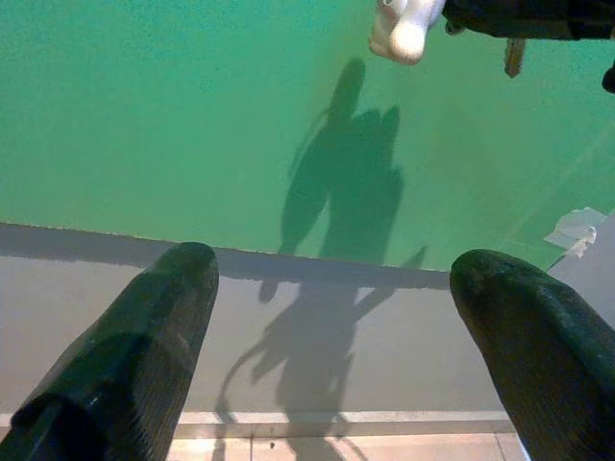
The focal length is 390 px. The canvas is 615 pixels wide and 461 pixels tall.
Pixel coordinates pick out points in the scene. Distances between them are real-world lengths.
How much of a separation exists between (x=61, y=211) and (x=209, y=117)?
0.134 metres

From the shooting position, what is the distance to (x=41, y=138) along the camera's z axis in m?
0.232

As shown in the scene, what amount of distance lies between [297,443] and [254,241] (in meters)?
0.599

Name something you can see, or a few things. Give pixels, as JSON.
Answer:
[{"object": "white charm", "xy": [405, 25]}]

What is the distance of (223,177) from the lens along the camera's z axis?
271mm

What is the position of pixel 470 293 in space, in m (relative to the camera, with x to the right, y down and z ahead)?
(0.038, 0.015, 0.091)

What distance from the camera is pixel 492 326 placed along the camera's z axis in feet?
0.269

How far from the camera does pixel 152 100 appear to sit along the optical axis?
0.734ft

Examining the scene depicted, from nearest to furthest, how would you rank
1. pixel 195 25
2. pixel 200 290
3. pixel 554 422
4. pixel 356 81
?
pixel 554 422, pixel 200 290, pixel 195 25, pixel 356 81

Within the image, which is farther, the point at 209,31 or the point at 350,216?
the point at 350,216

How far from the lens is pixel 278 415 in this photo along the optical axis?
2.412 ft

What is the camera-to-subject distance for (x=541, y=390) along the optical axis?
6.7cm

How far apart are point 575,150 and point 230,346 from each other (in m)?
0.424

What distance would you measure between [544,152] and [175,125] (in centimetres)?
26.5

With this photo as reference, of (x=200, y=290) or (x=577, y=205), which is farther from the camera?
(x=577, y=205)

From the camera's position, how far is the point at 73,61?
20.3 cm

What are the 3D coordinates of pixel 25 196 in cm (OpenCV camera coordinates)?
(-19.4, -2.3, 26.2)

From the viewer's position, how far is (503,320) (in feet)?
0.259
